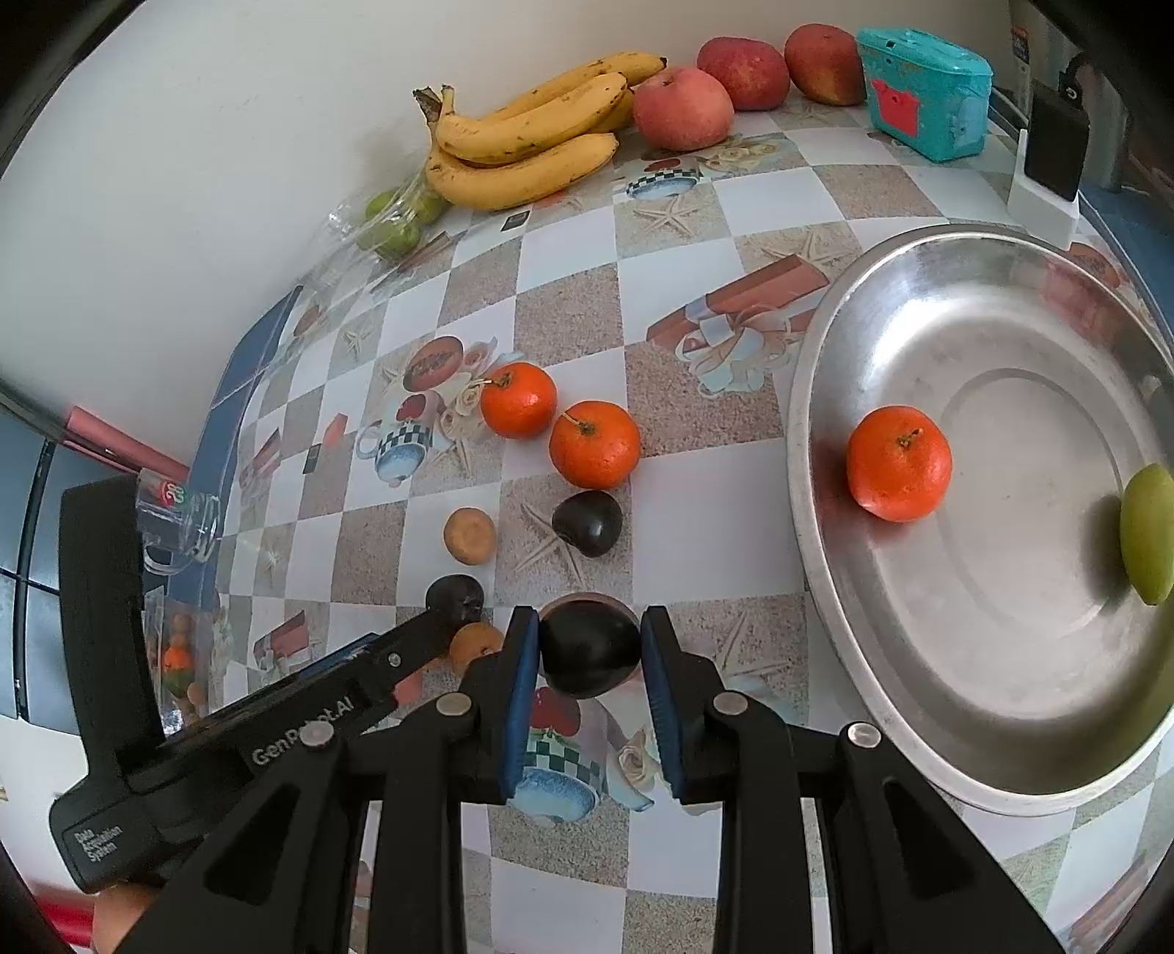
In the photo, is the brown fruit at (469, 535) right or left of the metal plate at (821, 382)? left
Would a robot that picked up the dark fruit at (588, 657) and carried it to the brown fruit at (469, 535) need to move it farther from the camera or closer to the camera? farther
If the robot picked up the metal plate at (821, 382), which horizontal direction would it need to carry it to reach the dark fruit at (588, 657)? left
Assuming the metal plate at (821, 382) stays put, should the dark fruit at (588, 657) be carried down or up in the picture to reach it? up
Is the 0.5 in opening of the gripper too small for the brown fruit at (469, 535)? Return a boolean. True
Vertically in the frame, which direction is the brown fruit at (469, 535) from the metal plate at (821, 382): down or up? down
